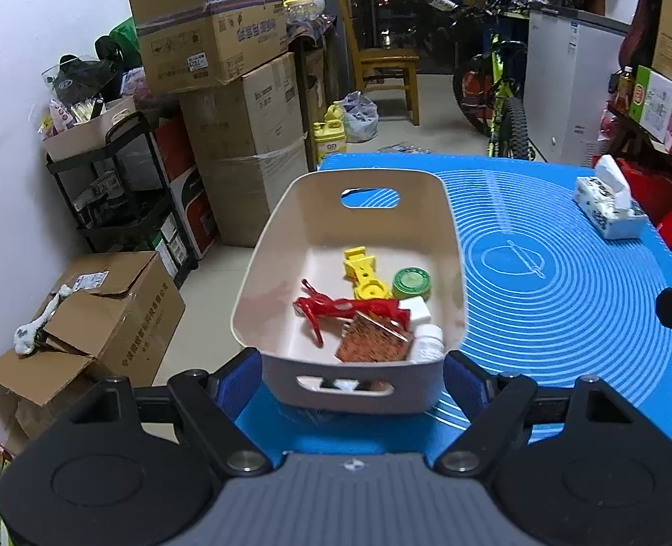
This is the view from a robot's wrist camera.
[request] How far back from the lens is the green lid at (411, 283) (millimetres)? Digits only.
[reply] 438
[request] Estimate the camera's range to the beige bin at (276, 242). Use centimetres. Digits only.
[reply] 41.0
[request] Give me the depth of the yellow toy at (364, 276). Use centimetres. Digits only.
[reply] 46.3
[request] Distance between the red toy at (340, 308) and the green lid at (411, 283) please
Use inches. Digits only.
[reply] 4.0
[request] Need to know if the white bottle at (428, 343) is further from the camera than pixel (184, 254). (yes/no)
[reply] no
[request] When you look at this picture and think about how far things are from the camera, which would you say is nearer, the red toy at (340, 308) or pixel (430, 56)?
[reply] red toy at (340, 308)
